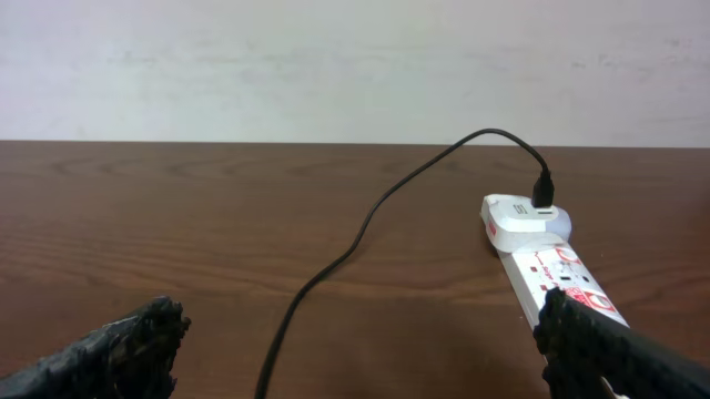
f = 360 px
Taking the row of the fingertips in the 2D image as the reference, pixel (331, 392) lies below it.
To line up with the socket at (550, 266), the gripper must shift right.
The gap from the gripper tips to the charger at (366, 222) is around 32.4 cm.
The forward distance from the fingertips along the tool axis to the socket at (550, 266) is 19.1 cm.
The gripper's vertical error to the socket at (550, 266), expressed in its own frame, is 11.5 cm down.
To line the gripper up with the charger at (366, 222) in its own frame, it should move 1.5 cm right and 12.8 cm down.
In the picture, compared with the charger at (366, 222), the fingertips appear lower.
